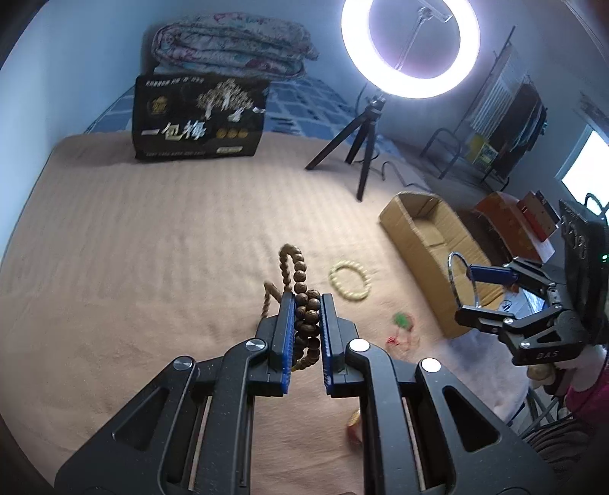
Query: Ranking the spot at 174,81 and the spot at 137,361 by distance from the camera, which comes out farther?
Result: The spot at 174,81
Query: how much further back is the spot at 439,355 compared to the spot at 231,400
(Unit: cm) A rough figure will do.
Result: Roughly 22 centimetres
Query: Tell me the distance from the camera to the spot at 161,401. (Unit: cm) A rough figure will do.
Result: Roughly 5 centimetres
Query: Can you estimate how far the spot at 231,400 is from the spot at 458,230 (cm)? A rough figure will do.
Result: Roughly 50 centimetres
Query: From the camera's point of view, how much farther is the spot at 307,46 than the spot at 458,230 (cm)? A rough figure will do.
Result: Roughly 35 centimetres
